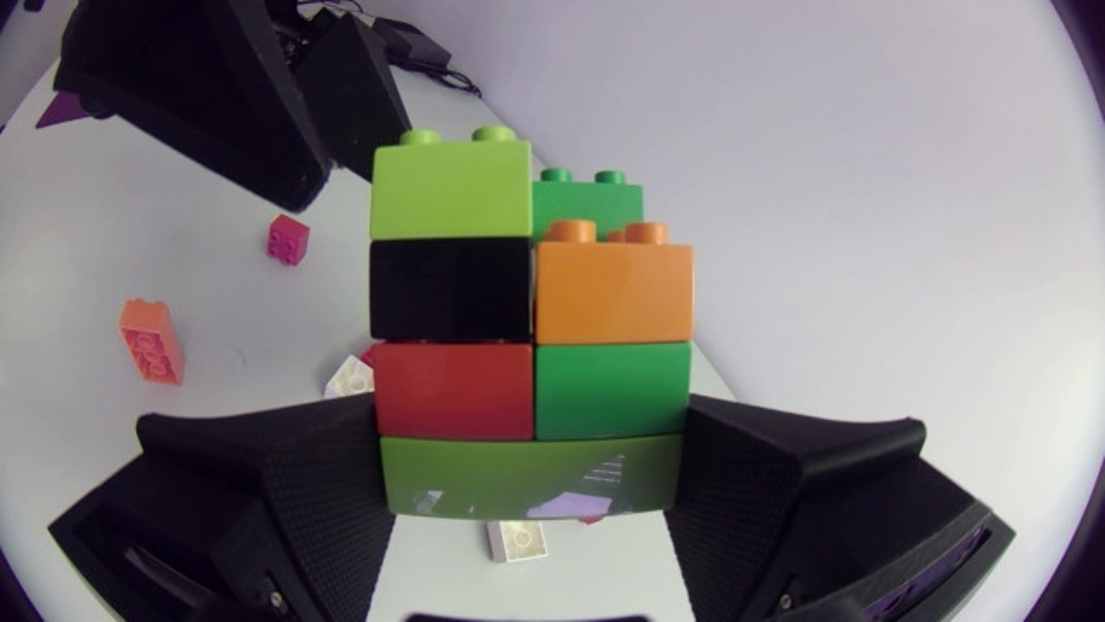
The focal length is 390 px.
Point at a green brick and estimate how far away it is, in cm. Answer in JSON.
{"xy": [612, 387], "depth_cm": 8.0}
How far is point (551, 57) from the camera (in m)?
0.691
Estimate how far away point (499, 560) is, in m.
0.212
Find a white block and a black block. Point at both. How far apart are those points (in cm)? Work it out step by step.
White block: at (515, 536), depth ≈ 22.2 cm
Black block: at (446, 284), depth ≈ 7.8 cm
Offset in the image plane ≈ 16.3 cm
Depth offset = 22.2 − 7.8 = 14.4 cm
Distance = √(offset in the image plane² + depth offset²) = √(16.3² + 14.4²) = 21.7 cm
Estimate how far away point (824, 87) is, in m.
0.390
